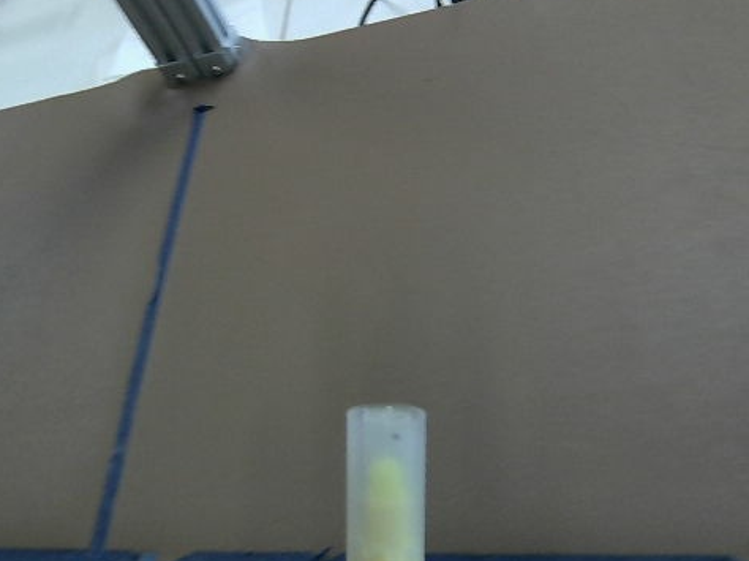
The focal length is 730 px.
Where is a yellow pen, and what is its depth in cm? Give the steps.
Location: (384, 432)
Edges: (346, 518), (423, 519)
Size in the image = √((423 − 346)² + (519 − 518)²) = 77 px
Actual size ≈ 1.5 cm
Distance from the camera = focal length × actual size / size in the image = 730 × 1.5 / 77 = 14.2 cm
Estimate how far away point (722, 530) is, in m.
0.302
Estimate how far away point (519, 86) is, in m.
0.485
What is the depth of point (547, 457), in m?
0.343
